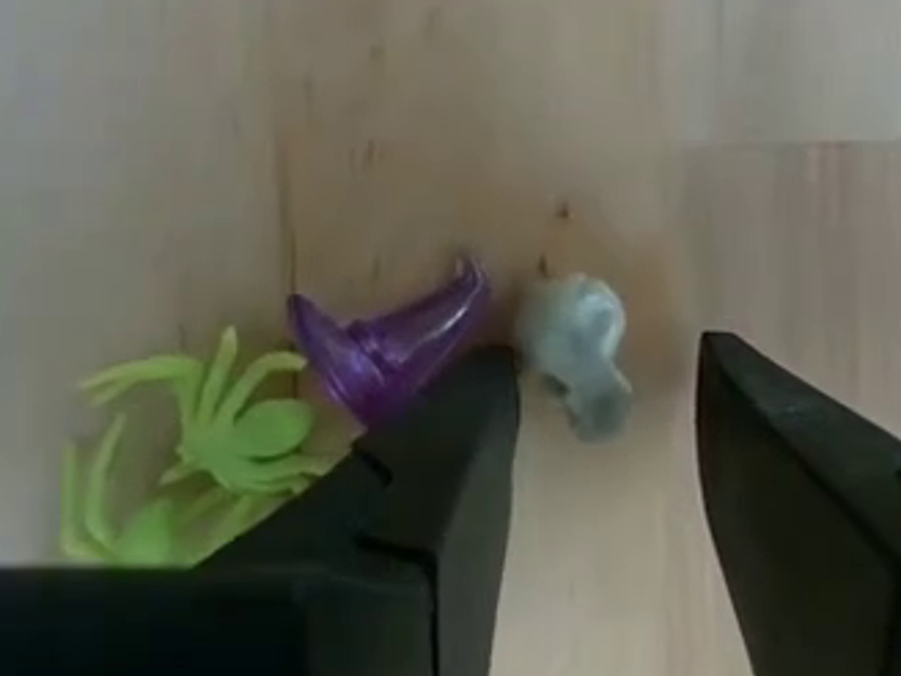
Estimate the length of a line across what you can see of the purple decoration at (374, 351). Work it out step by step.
True size: about 1.8 cm
Edges: (311, 366), (474, 329)
Size in pixels = sqrt((474 - 311)^2 + (366 - 329)^2) = 167 px
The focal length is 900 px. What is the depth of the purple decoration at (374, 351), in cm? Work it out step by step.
Depth = focal length * true size / size in pixels = 900 * 1.8 / 167 = 9.7 cm
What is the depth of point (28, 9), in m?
0.089
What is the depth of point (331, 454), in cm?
9.8
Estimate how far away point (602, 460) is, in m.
0.106
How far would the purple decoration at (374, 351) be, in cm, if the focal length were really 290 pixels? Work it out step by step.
Depth = focal length * true size / size in pixels = 290 * 1.8 / 167 = 3.1 cm
